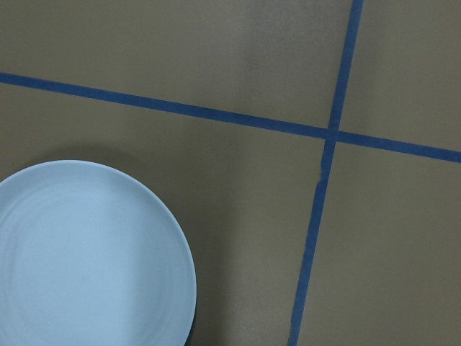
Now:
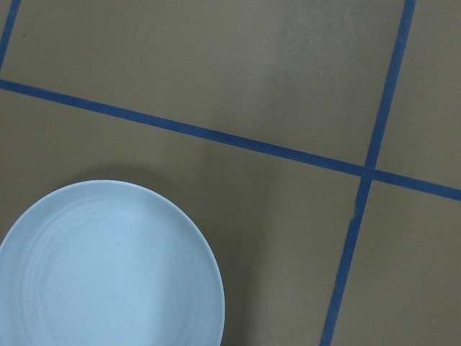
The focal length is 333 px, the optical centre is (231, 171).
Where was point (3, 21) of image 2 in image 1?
out of view
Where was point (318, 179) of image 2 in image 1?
[283, 144]
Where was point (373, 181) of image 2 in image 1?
[337, 142]
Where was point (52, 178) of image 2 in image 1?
[10, 163]
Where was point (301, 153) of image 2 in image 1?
[264, 119]
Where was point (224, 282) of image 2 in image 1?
[196, 255]
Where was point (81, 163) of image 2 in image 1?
[38, 146]
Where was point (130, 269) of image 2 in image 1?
[99, 250]
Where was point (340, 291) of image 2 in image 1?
[310, 254]
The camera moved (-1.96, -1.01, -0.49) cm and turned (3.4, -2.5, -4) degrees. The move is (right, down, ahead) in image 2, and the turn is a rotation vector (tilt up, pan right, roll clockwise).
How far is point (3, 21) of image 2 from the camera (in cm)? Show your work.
In image 1: out of view, so can't triangulate
Estimated depth: about 35.4 cm
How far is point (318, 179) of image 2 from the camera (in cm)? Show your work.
In image 1: (283, 144)
Lens distortion: small
With the camera's turn undone = (283, 144) rotated by (-3.4, 2.5, 4) degrees = (299, 168)
Shift in x = 299 - 318 = -19 px
Pixels from centre = 299 - 231 = 68 px
Depth = (focal length * move right - pixels from centre * move ahead) / shift = (333 * (-1.96) - 68 * (-0.49)) / (-19) = (-652.68 - (-33.32)) / (-19) = -619.36 / (-19) = 32.6 cm
